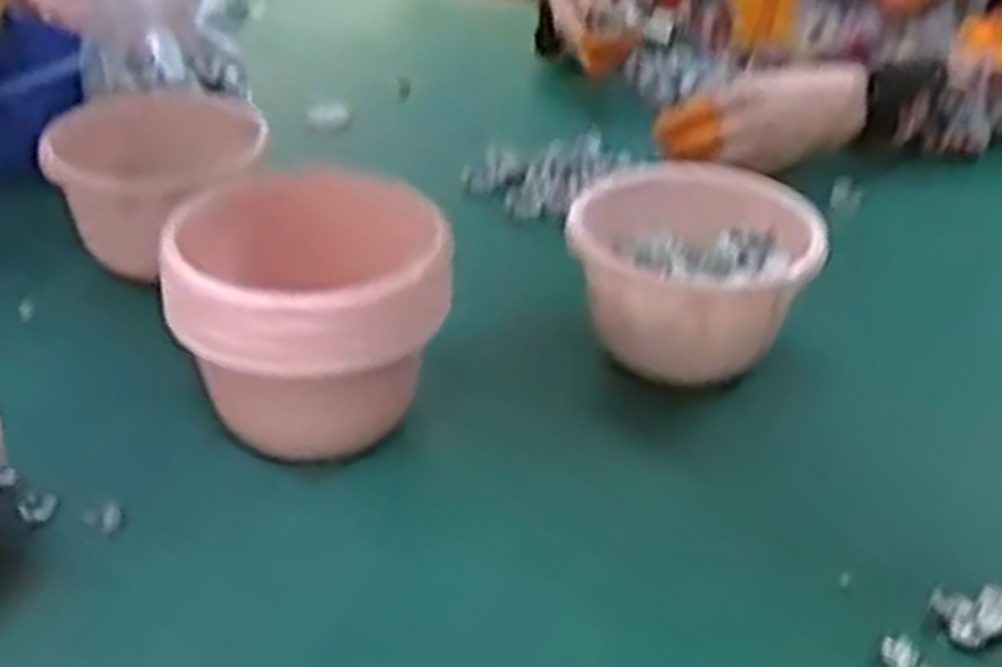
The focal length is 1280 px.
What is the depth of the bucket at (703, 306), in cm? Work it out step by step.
Endpoints: (564, 237), (829, 237)
Actual size ≈ 16.1 cm
Apparent size = 829 - 564 = 265 px
Depth = focal length * actual size / apparent size = 1280 * 16.1 / 265 = 77.8 cm
